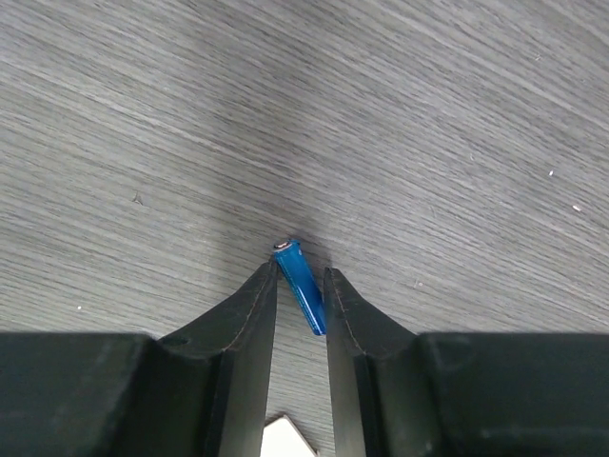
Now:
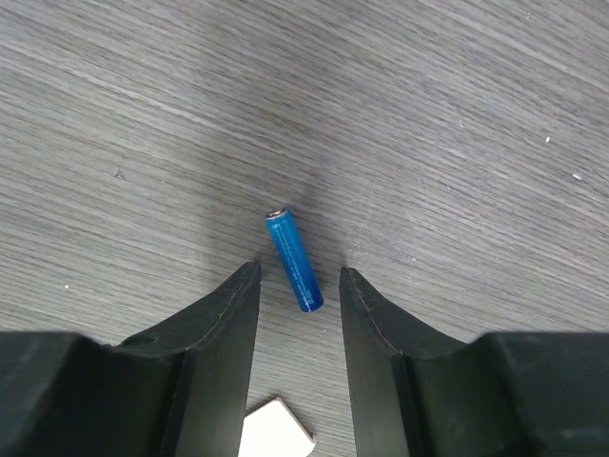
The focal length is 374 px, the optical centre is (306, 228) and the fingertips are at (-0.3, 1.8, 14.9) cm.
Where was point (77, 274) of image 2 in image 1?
[90, 296]
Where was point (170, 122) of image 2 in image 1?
[190, 149]
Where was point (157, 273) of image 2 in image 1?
[171, 295]
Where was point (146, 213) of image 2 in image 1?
[162, 237]
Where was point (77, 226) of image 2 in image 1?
[92, 248]
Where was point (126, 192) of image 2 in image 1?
[143, 217]
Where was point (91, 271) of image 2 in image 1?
[105, 293]
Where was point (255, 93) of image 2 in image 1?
[275, 124]
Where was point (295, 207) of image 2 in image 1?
[308, 233]
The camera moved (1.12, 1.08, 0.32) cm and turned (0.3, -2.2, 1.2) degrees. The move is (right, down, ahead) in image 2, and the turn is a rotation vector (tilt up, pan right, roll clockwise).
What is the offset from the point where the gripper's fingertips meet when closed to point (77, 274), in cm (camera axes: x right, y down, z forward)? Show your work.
In image 1: (90, 296)
Lens distortion: small
Without the rotation = (90, 296) rotated by (-0.3, 2.2, -1.2) degrees = (110, 301)
Shift in x = 110 - 77 = 33 px
Pixels from centre = 110 - 306 = -196 px
Depth = (focal length · move right - pixels from centre · move ahead) / shift = (374 · 1.12 - (-196) · 0.32) / 33 = (418.88 - (-62.72)) / 33 = 481.6 / 33 = 14.6 cm
Right of the camera = (x - centre x) · depth / focal length = (77 - 306) · 14.6 / 374 = -8.9 cm
Down from the camera = (y - centre y) · depth / focal length = (274 - 228) · 14.6 / 374 = 1.8 cm
Offset = (right, down, depth) - fingertips = (-8.9, 1.8, 14.6) - (-0.3, 1.8, 14.9) = (-8.6, 0.0, -0.3) cm
Between the fingers? no
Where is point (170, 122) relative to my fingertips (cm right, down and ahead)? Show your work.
In image 1: (190, 149)
Lens distortion: small
Without the rotation = (190, 149) rotated by (-0.3, 2.2, -1.2) degrees = (204, 154)
Shift in x = 204 - 170 = 34 px
Pixels from centre = 204 - 306 = -102 px
Depth = (focal length · move right - pixels from centre · move ahead) / shift = (374 · 1.12 - (-102) · 0.32) / 34 = (418.88 - (-32.64)) / 34 = 451.52 / 34 = 13.3 cm
Right of the camera = (x - centre x) · depth / focal length = (170 - 306) · 13.3 / 374 = -4.8 cm
Down from the camera = (y - centre y) · depth / focal length = (122 - 228) · 13.3 / 374 = -3.8 cm
Offset = (right, down, depth) - fingertips = (-4.8, -3.8, 13.3) - (-0.3, 1.8, 14.9) = (-4.5, -5.6, -1.6) cm
Between the fingers? no
